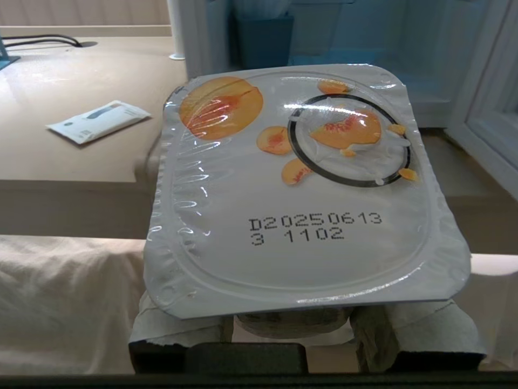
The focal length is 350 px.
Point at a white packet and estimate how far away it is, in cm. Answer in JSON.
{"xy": [96, 123], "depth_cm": 51.0}
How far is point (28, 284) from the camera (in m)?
0.715
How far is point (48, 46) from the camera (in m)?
0.884
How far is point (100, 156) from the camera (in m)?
0.449
